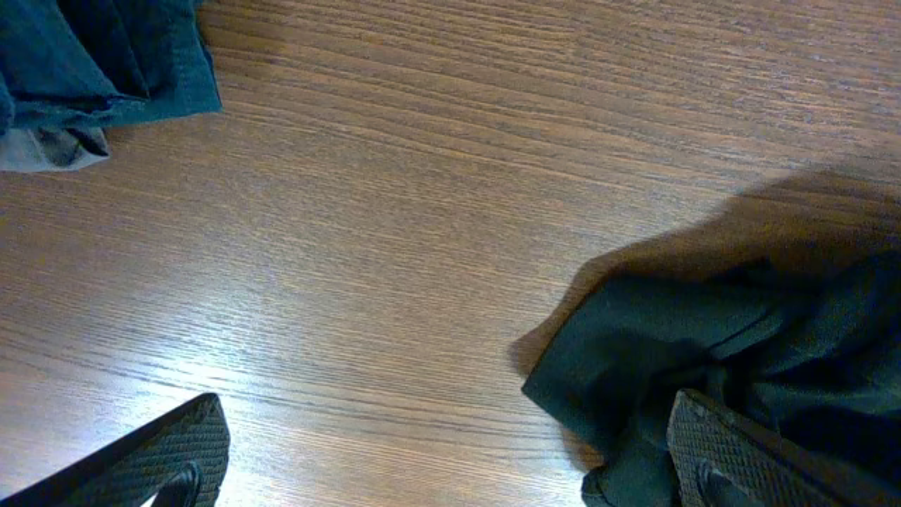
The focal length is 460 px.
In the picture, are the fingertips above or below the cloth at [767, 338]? In the picture, the fingertips are below the cloth at [767, 338].
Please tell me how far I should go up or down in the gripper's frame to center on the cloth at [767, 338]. Shift 5.2 centimeters down.
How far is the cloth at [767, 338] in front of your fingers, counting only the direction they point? That'd be 9.7 centimeters.
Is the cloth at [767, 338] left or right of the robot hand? My answer: right.
